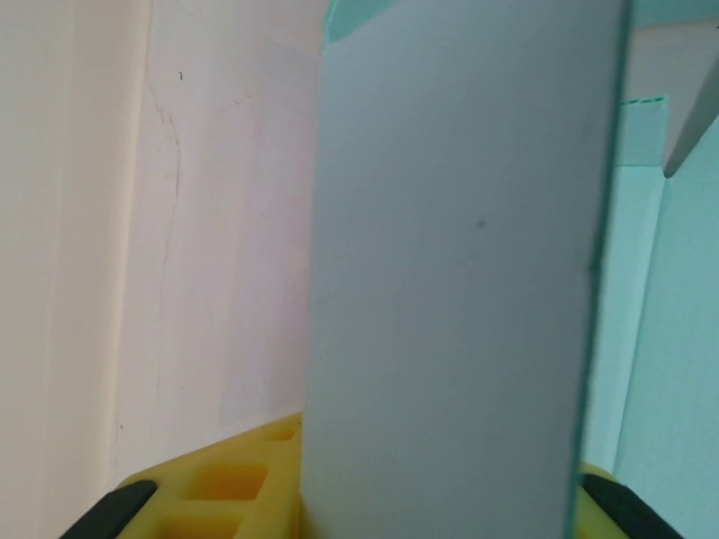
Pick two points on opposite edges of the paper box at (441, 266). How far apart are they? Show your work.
Real size ≈ 3.3 cm
Endpoints: (311, 259), (591, 276)
Apparent size = √((591 − 311)² + (276 − 259)²) = 281 px
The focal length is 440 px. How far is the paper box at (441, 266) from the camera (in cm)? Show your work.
Distance = focal length × real size / apparent size = 440 × 3.3 / 281 = 5.2 cm
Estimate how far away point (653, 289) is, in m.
0.121
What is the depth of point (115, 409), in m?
0.358
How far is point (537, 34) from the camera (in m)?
0.045
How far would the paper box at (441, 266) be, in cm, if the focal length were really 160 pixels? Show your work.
Distance = focal length × real size / apparent size = 160 × 3.3 / 281 = 1.9 cm
